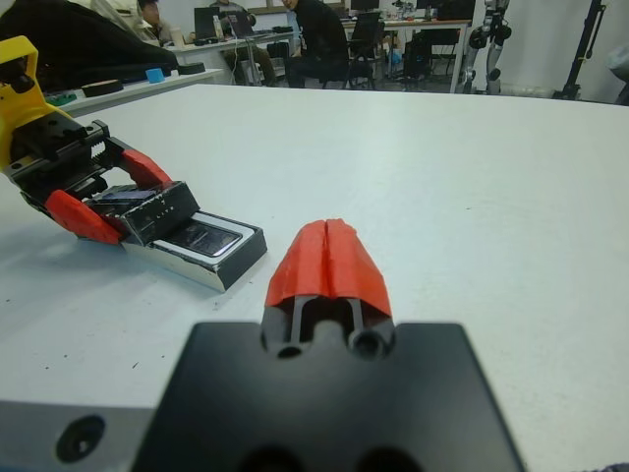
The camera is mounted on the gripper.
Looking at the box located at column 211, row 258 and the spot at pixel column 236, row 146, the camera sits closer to the box located at column 211, row 258.
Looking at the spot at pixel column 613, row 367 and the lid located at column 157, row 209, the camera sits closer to the spot at pixel column 613, row 367.
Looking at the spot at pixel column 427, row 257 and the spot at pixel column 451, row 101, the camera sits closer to the spot at pixel column 427, row 257.
